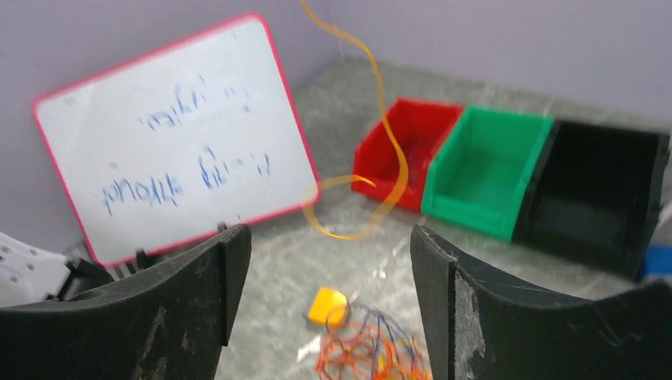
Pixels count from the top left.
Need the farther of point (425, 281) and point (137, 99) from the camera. Point (137, 99)
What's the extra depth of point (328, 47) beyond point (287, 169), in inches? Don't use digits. Sixteen inches
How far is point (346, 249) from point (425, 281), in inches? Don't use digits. Sixteen inches
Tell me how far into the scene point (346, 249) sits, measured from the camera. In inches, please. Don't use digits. Twenty inches
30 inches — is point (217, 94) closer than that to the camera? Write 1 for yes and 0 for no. 1
